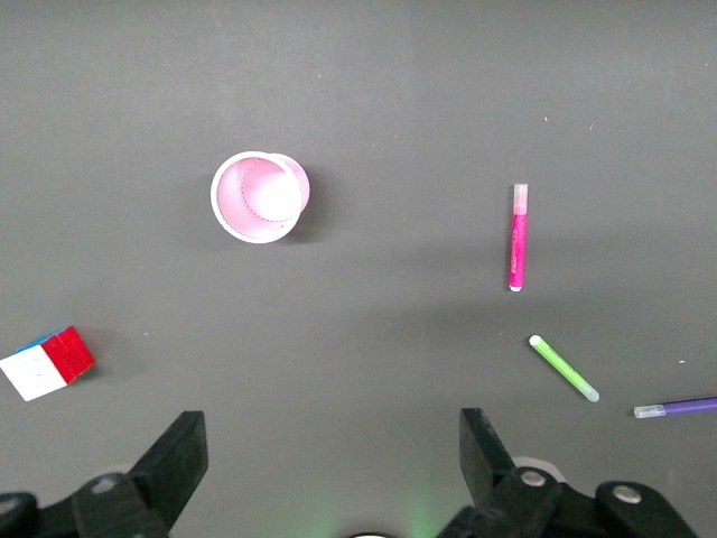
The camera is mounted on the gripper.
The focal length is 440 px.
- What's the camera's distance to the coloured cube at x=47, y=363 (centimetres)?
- Estimated at 52.5 centimetres.
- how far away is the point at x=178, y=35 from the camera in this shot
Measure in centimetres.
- Roughly 47.4 centimetres.
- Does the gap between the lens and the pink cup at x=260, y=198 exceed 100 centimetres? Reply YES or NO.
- NO
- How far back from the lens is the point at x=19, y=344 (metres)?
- Maybe 0.578 metres.
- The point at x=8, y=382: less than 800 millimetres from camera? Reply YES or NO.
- YES
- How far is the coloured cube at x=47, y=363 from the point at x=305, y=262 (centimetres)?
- About 33.7 centimetres, straight-line.
